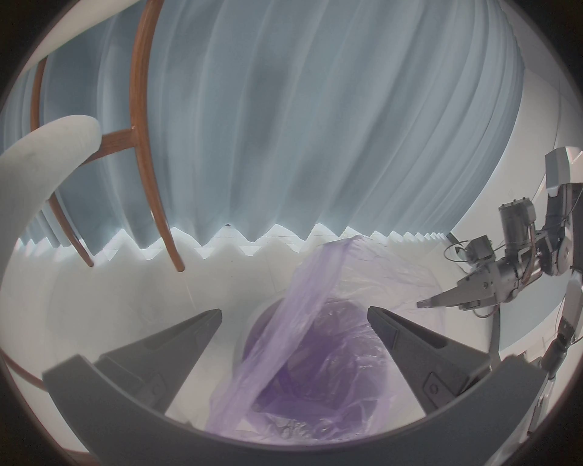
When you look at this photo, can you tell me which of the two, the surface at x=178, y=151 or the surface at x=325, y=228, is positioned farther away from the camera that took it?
the surface at x=325, y=228
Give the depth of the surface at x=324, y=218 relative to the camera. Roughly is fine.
73 cm
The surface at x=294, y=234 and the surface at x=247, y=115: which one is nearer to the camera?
the surface at x=247, y=115
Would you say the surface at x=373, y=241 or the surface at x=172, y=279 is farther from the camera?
the surface at x=373, y=241
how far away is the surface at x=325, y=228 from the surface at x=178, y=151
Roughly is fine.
67 cm
